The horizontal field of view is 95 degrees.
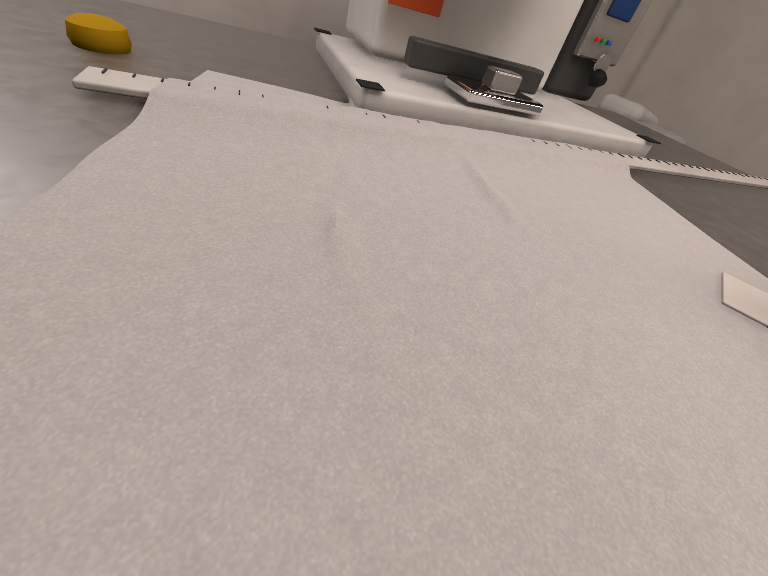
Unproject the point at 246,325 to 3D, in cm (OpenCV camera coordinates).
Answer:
(-12.6, 3.4, 31.9)

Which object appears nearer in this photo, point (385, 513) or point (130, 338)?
point (385, 513)

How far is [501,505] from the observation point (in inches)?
9.94

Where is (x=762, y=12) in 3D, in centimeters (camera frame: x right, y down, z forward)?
(250.8, -182.5, 231.1)

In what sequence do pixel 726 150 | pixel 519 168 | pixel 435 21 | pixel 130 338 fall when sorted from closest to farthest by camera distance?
pixel 130 338, pixel 519 168, pixel 435 21, pixel 726 150

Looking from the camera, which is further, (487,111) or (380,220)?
(487,111)

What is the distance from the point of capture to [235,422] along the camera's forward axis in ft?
0.83

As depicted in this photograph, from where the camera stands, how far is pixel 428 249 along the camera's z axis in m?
0.49

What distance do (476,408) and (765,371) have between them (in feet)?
1.44

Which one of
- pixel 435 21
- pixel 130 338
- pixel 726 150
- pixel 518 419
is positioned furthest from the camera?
pixel 726 150

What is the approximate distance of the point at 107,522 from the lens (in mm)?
196

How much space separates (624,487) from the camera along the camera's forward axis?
11.24 inches

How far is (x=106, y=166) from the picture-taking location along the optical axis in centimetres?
45.5

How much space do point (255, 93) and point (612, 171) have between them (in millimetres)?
976

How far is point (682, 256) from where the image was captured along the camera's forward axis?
67.9 cm

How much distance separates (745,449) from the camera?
1.136 ft

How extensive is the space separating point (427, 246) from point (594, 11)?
1.47m

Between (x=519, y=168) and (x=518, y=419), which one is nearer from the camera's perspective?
(x=518, y=419)

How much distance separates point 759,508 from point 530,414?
204 millimetres

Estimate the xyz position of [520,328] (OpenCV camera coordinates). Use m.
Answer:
(0.158, 0.047, 0.405)

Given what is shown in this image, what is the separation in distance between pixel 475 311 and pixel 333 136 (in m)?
0.50

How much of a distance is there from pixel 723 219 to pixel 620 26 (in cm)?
92.2

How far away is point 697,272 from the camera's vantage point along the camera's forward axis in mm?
639
